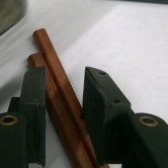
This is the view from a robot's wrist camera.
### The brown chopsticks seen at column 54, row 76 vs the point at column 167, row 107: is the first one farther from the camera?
no

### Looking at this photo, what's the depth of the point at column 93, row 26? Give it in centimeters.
about 14 cm

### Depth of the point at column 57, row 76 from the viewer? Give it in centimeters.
about 10 cm

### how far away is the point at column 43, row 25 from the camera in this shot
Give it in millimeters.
about 128 mm

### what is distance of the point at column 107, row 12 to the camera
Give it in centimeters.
about 14 cm

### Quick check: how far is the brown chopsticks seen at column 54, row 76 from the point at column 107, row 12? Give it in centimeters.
about 6 cm

